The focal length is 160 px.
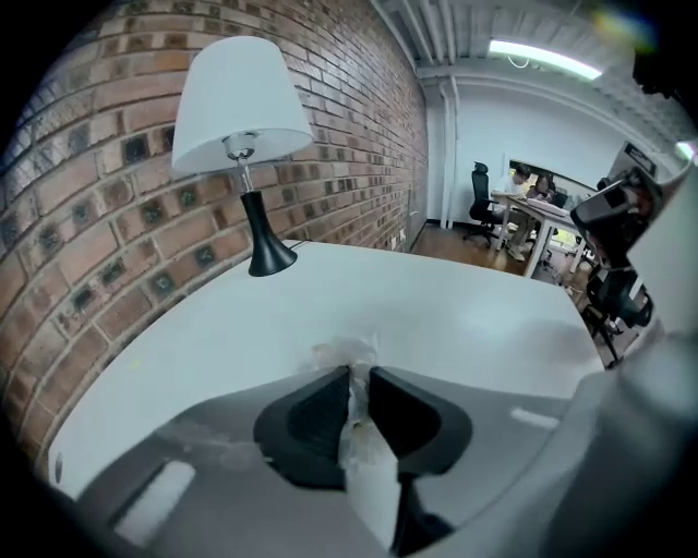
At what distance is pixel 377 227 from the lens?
95.6cm

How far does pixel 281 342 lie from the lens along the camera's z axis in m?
0.150

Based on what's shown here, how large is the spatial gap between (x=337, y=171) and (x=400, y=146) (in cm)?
92.9

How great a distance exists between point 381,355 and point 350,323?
4.7cm

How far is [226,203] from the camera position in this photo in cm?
27.3

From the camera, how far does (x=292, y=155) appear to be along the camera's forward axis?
0.374 m

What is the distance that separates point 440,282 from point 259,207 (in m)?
0.298

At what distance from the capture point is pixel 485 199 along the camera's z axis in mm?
1652

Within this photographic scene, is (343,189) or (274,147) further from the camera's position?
(343,189)

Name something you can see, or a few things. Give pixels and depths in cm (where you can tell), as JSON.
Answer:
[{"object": "table", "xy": [436, 317], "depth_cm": 15.8}, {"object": "white shade", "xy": [242, 110]}, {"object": "tissue", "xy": [347, 354]}, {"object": "brick wall", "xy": [132, 219]}]

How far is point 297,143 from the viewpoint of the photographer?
199 millimetres

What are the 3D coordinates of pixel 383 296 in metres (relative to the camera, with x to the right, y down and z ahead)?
(0.034, 0.016, 0.193)

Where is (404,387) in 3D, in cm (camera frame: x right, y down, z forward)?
(2.7, 5.6, 7.9)

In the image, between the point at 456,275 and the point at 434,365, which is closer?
the point at 434,365

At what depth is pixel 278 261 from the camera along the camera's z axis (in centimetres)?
27.4

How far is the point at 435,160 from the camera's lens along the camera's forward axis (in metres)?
2.125

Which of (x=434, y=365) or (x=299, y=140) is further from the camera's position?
(x=299, y=140)

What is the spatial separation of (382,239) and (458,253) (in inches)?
51.67
